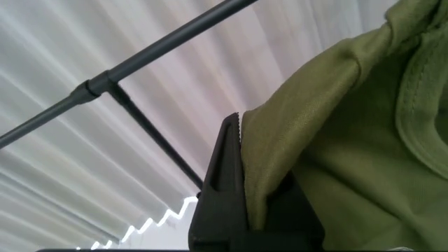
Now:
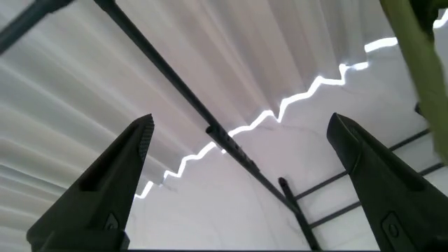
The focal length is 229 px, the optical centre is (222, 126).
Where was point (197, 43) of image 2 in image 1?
[210, 96]
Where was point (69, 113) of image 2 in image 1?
[88, 144]
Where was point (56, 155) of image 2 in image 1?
[69, 179]
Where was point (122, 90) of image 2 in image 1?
[138, 130]
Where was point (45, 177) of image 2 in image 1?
[56, 197]
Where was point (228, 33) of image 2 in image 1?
[240, 91]
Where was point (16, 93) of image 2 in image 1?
[47, 123]
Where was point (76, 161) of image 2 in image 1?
[86, 186]
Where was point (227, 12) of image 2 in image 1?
[241, 74]
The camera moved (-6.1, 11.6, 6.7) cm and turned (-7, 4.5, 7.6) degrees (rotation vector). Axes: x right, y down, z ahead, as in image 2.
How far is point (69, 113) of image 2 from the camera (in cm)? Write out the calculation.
Same point in image 1: (88, 144)
Lens distortion: small
Corrected for the turn = (88, 144) rotated by (7, -4.5, -7.6) degrees = (66, 136)
Shift in y = 136 - 113 = 23 px
Pixels from centre = 136 - 126 = 10 px
Depth = (focal length * move down - pixels from centre * move ahead) / shift = (229 * 11.6 - 10 * 6.7) / 23 = (2656.4 - 67) / 23 = 2589.4 / 23 = 112.6 cm
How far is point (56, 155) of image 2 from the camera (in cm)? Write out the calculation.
Same point in image 1: (69, 179)
Lens distortion: small
Corrected for the turn = (69, 179) rotated by (7, -4.5, -7.6) degrees = (53, 174)
Shift in y = 174 - 155 = 19 px
Pixels from centre = 174 - 126 = 48 px
Depth = (focal length * move down - pixels from centre * move ahead) / shift = (229 * 11.6 - 48 * 6.7) / 19 = (2656.4 - 321.6) / 19 = 2334.8 / 19 = 122.9 cm
